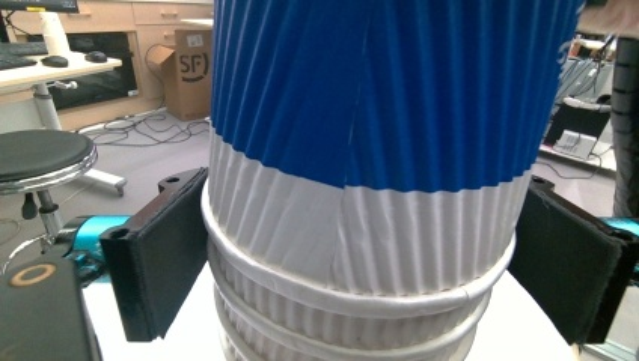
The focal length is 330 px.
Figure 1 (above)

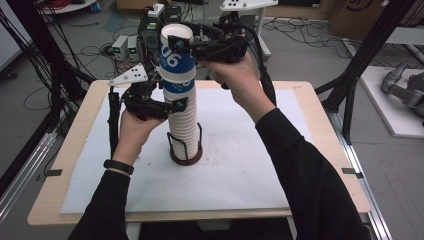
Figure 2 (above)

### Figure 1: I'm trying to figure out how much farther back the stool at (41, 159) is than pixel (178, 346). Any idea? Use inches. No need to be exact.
Around 21 inches

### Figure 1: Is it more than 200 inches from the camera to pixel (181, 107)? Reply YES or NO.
NO

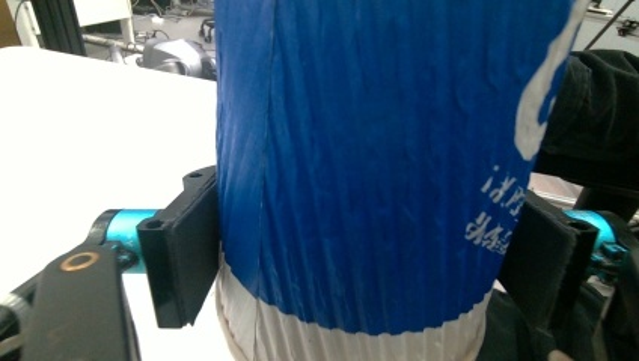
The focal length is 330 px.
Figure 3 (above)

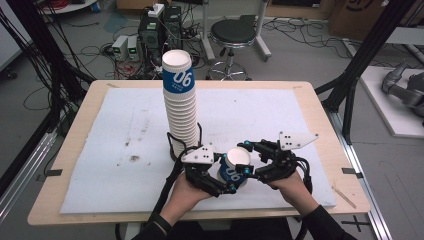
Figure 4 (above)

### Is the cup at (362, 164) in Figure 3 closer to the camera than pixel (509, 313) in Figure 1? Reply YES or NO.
YES

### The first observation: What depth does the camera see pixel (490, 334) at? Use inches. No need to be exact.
Around 15 inches

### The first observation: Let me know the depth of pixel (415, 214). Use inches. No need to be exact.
Around 2 inches

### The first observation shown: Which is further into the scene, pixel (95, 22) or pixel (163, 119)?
Pixel (163, 119)

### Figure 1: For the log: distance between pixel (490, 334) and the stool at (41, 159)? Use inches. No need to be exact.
Around 43 inches

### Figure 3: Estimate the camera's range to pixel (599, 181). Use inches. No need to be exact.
Around 13 inches

